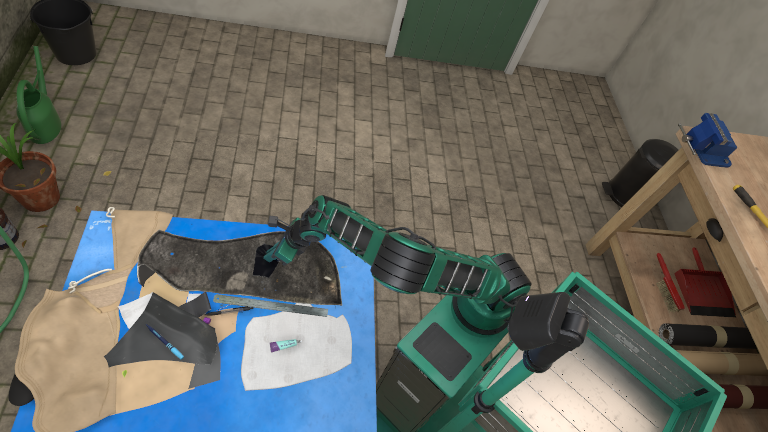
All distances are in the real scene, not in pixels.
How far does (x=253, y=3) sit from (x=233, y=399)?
2.606 meters

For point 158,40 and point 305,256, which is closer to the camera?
point 305,256

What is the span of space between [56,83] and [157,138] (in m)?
0.652

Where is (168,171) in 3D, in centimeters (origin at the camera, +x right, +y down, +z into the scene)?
(-107.0, -22.1, 251.1)

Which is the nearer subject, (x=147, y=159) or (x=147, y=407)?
(x=147, y=407)

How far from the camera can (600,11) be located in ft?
10.699

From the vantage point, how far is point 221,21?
3.234 meters

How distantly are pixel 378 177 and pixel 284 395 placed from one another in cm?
159.7

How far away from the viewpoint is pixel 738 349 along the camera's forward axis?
7.439ft

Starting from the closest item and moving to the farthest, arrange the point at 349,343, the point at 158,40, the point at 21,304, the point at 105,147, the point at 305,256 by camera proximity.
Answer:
the point at 349,343 → the point at 305,256 → the point at 21,304 → the point at 105,147 → the point at 158,40

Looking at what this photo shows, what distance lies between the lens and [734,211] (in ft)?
6.014

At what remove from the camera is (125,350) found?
131.0cm

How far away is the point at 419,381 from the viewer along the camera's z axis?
4.717 ft

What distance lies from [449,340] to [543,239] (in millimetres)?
1471

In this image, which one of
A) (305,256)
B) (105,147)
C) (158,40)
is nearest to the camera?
(305,256)

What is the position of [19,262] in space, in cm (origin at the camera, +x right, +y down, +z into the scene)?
(-152.3, 19.4, 211.2)

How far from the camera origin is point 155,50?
2.972m

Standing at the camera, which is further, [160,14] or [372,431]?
[160,14]

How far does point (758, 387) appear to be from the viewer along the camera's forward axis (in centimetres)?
208.0

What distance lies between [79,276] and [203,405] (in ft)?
1.679

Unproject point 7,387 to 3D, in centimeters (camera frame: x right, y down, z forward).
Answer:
(-137.5, 62.6, 184.6)

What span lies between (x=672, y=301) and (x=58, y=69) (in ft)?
10.936

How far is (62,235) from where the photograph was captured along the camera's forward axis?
221.6cm
